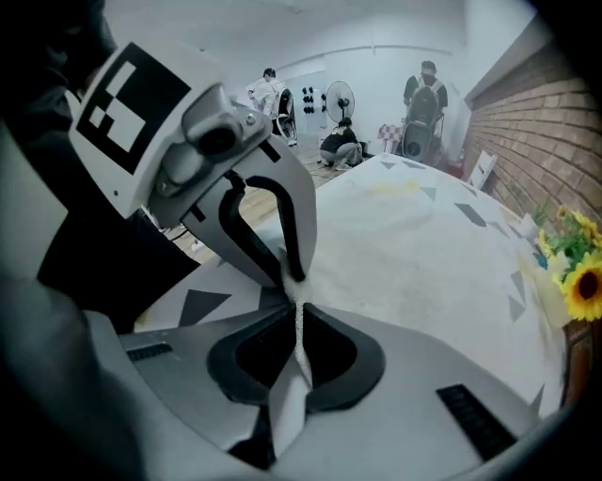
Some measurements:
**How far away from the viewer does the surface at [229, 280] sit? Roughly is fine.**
14 cm

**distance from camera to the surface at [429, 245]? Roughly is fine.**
15 cm

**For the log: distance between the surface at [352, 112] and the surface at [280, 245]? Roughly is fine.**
306 cm

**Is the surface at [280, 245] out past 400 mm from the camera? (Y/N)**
N

